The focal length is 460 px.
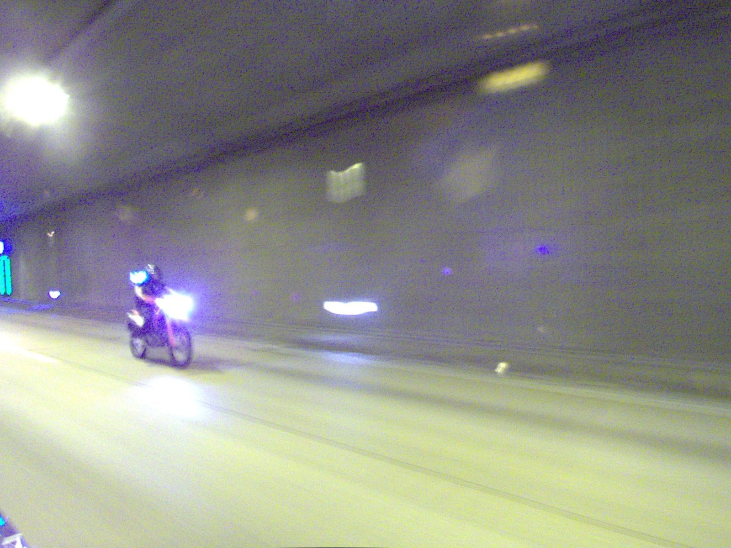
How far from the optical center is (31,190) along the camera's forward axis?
702 inches

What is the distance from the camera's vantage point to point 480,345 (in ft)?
28.0

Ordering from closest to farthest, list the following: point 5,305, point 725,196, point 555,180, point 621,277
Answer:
point 725,196 → point 621,277 → point 555,180 → point 5,305

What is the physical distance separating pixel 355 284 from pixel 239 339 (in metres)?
3.34

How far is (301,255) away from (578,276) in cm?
628

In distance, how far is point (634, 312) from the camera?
7.08 meters

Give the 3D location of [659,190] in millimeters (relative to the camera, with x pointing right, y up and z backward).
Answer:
(4226, 1171, -6863)

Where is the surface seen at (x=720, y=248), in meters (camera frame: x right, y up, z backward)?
(4.77, 0.34, -6.46)

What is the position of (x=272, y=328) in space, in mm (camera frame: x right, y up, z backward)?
(-2509, -1417, -12054)

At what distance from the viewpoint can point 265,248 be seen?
39.8 feet

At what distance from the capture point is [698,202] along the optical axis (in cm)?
658

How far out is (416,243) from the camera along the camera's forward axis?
9.27 metres

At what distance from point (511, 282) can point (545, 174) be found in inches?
73.0

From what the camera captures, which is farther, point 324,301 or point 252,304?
point 252,304

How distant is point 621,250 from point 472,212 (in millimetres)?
2447

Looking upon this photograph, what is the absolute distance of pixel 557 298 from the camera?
770cm

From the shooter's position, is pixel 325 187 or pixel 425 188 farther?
pixel 325 187

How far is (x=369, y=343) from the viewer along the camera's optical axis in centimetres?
964

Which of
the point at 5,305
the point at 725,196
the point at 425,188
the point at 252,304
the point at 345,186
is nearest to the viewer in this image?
the point at 725,196

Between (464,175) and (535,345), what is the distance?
3.24m

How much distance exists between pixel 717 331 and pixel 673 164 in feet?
7.61

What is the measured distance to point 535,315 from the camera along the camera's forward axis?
7959 millimetres

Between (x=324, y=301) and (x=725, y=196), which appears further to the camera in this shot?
(x=324, y=301)
